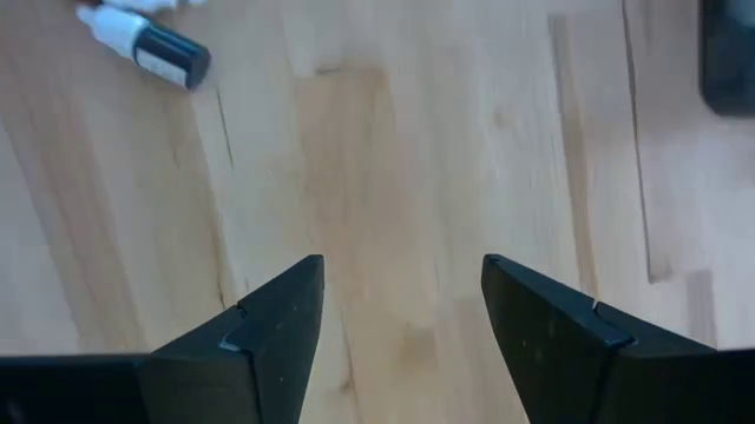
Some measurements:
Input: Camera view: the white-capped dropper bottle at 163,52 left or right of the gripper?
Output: Left for the white-capped dropper bottle at 163,52.
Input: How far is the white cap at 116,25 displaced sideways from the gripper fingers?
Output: 11.2 centimetres left, roughly.
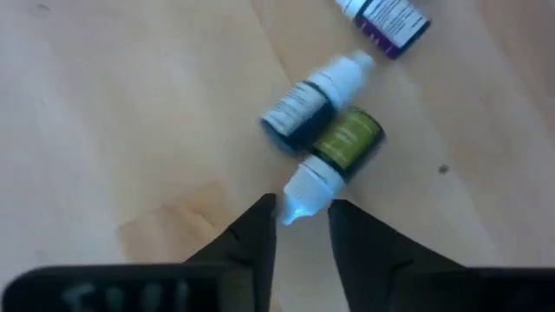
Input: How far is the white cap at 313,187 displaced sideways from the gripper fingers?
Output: 0.1 centimetres right, roughly.
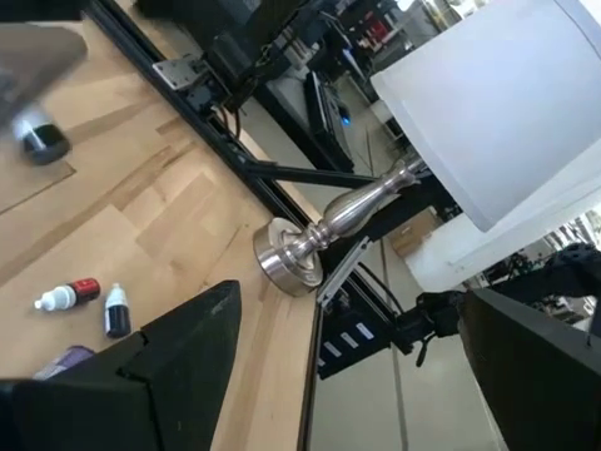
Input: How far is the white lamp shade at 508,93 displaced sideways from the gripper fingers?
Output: 18.8 centimetres right, roughly.
